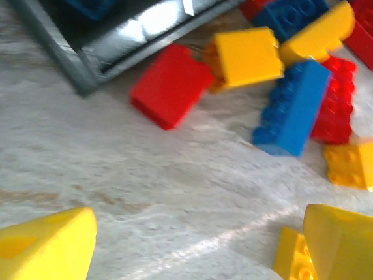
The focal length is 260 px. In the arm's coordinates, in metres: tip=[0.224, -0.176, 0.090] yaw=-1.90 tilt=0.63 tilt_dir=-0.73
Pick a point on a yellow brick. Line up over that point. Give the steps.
Yellow brick: at (291, 261)
Spot straight below the gripper: (166, 192)
Gap right in the picture ≈ 0.082 m
Gap up in the picture ≈ -0.046 m
Picture right, in the arm's axes = (cos(yaw), sin(yaw)) = (cos(-1.90), sin(-1.90)) = (-0.323, -0.946)
Picture up, in the arm's axes = (-sin(yaw), cos(yaw)) = (0.946, -0.323)
Move = gap right · picture right + gap up · picture up = 0.082 · (-0.323, -0.946) + (-0.046) · (0.946, -0.323) = (-0.070, -0.063) m
Target = tip + move = (0.224, -0.176) + (-0.070, -0.063) = (0.154, -0.239) m
Length of the move = √((-0.070)² + (-0.063)²) = 0.094 m
Lined up before the move (within 0.02 m)? 0.094 ≥ 0.02, so no
